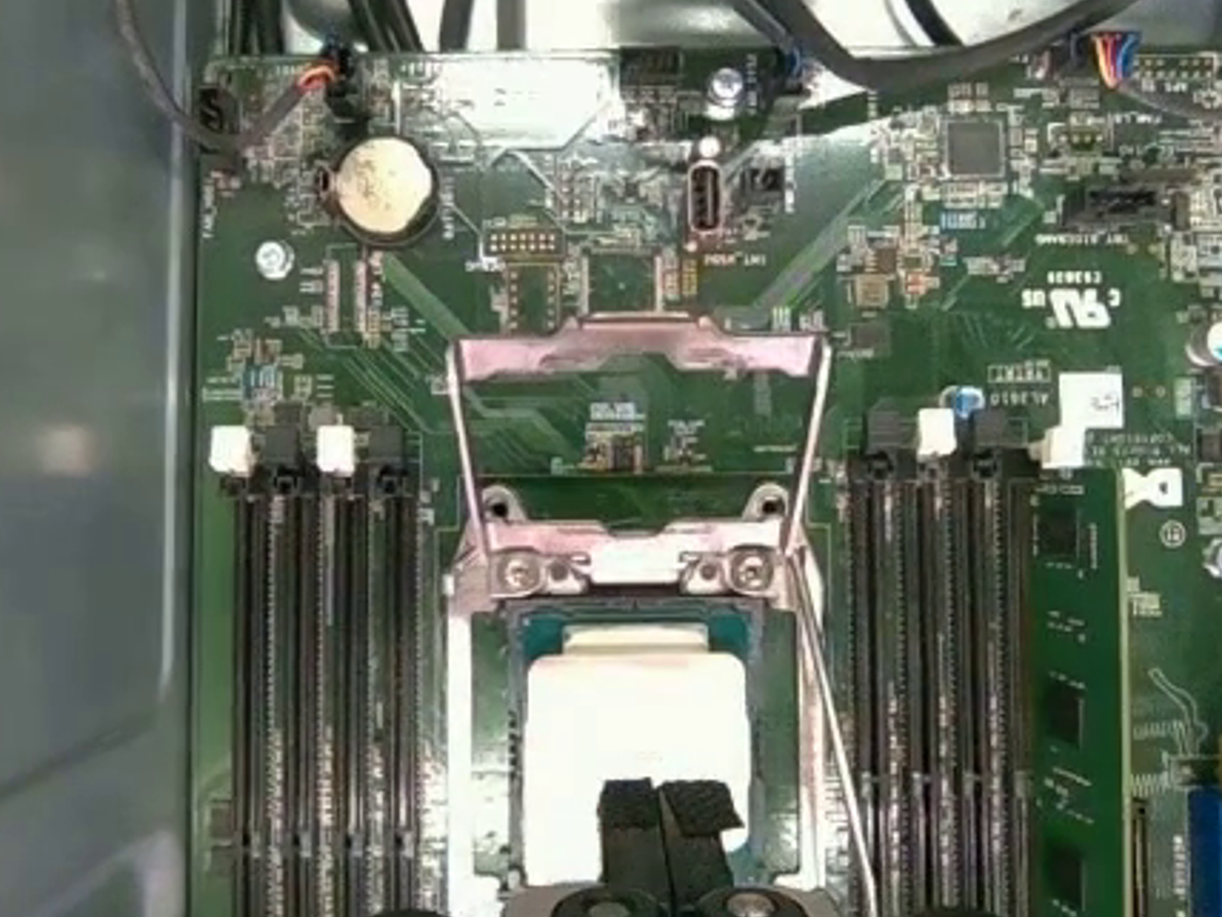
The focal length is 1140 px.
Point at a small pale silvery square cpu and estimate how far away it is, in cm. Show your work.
Location: (626, 735)
Endpoints: (521, 754), (752, 754)
Apparent size = 752 - 521 = 231 px
Physical size ~ 4.5 cm
Distance = focal length * physical size / apparent size = 1140 * 4.5 / 231 = 22.2 cm
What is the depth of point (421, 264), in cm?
23.6
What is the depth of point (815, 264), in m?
0.235
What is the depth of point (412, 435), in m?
0.232
